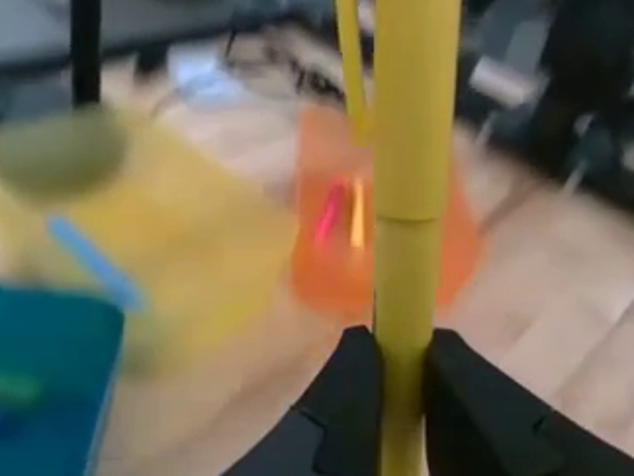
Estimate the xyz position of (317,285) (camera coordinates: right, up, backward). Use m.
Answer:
(0.001, -0.032, -0.426)

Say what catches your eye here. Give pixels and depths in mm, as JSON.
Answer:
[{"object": "yellow marker", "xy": [413, 190], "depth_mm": 89}]

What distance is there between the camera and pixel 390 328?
0.098m

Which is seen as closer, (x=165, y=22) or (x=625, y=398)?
(x=625, y=398)

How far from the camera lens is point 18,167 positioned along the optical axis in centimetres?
43.8

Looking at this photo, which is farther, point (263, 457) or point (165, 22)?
point (165, 22)

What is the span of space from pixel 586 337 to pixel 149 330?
1.059 ft

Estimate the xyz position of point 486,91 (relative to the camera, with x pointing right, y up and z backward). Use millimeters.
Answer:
(206, 178, -766)

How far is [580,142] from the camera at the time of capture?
0.661 metres

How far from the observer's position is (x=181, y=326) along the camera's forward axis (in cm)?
37.4

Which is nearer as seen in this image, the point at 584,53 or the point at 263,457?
the point at 263,457

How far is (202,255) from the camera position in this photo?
452 mm

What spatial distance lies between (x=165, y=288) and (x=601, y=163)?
47.1 centimetres

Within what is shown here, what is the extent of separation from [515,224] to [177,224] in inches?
11.82

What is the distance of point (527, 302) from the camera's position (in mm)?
491

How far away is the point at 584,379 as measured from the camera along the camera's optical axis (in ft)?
1.438

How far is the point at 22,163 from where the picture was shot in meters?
0.438

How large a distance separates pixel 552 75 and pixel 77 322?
20.21 inches
